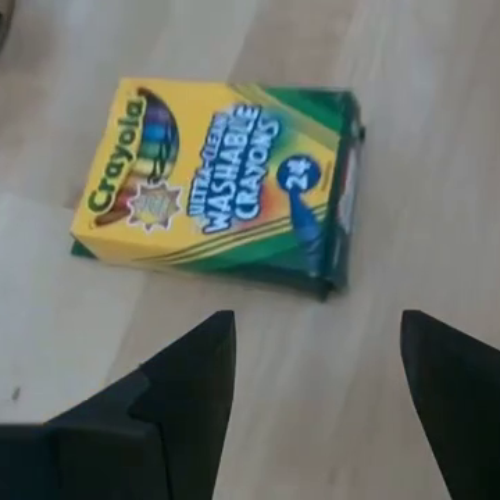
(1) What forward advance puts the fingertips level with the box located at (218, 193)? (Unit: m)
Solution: around 0.065 m
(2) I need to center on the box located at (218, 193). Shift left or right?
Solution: left
